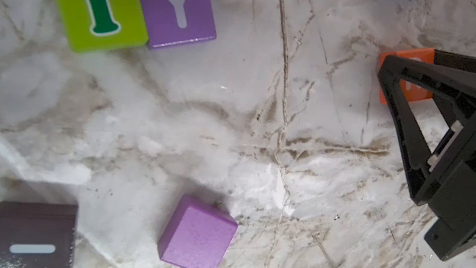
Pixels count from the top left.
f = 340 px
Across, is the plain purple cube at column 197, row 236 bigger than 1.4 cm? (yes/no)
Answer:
Yes.
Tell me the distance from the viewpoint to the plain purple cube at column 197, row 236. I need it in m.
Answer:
About 0.170 m.
